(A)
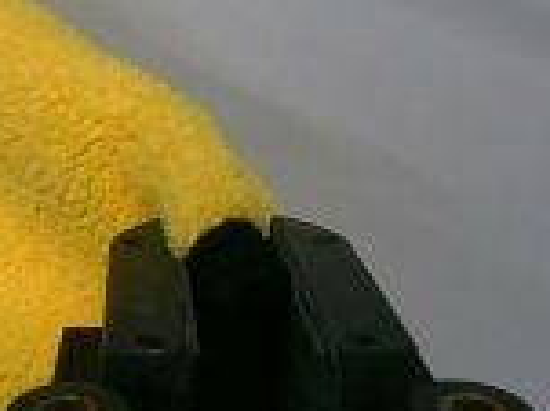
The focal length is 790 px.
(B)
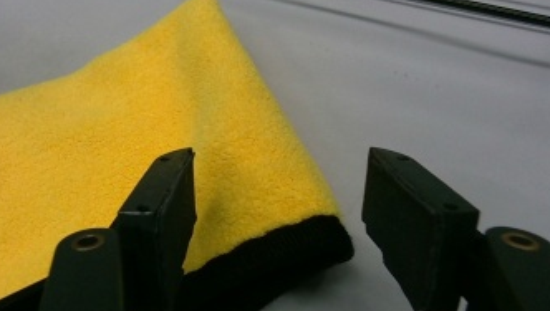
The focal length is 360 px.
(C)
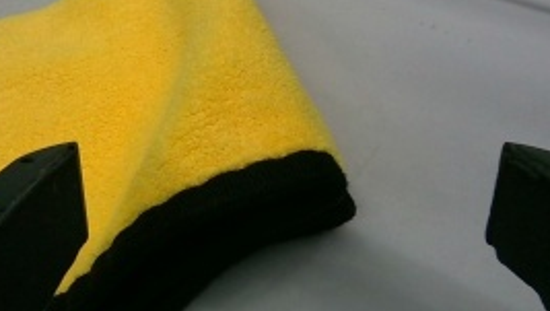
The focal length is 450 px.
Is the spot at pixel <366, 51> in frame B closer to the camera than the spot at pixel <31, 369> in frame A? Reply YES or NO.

NO

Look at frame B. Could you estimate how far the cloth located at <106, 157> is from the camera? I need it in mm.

157 mm

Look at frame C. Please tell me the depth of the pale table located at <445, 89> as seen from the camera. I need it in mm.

168 mm

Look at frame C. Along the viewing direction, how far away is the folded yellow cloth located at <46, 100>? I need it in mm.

168 mm

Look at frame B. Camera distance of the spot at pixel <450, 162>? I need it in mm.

151 mm

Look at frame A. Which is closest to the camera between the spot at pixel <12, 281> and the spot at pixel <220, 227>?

the spot at pixel <220, 227>

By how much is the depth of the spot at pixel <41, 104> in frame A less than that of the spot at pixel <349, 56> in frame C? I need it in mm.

42 mm

